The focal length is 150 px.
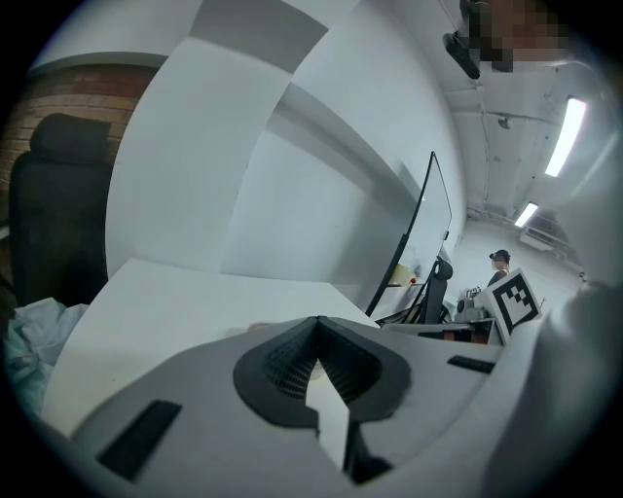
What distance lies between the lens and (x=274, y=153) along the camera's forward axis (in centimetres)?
54.6

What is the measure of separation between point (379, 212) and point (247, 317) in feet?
3.395

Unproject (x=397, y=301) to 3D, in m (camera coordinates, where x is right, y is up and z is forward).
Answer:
(1.189, -0.754, 1.813)

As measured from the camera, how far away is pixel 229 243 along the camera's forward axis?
58.1cm

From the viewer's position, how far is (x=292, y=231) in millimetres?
717

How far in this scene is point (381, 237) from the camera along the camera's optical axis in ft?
3.669

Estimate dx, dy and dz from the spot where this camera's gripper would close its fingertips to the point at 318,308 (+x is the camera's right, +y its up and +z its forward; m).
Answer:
(0.014, -0.153, 0.357)

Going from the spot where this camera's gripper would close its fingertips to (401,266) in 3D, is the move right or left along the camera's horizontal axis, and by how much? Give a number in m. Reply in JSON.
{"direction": "right", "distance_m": 0.482}

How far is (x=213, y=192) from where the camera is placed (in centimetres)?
35.1

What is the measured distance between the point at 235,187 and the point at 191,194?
4.91 inches

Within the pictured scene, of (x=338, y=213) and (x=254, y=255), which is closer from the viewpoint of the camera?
(x=254, y=255)

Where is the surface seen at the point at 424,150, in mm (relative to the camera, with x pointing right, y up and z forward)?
(887, 766, 862)

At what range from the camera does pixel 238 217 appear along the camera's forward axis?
566 millimetres

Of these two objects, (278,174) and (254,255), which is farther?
(254,255)

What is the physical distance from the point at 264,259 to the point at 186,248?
36.7cm

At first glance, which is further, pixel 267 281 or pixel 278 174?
pixel 278 174

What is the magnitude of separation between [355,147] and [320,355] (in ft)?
2.814

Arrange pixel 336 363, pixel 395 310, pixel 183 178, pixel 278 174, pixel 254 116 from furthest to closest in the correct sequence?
pixel 395 310, pixel 278 174, pixel 254 116, pixel 183 178, pixel 336 363

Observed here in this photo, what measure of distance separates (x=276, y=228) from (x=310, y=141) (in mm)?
440

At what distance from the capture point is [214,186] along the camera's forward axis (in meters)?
0.347

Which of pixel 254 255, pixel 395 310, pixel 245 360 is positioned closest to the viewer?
pixel 245 360

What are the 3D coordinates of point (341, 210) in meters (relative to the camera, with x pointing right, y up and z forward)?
(0.167, 0.213, 0.828)

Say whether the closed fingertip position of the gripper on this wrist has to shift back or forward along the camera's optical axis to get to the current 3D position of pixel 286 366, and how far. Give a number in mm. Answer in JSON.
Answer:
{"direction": "back", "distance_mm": 45}

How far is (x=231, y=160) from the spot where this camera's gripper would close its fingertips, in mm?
444

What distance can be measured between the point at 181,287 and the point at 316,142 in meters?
0.771

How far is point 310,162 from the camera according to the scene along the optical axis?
640 millimetres

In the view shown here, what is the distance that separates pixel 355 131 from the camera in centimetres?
53.2
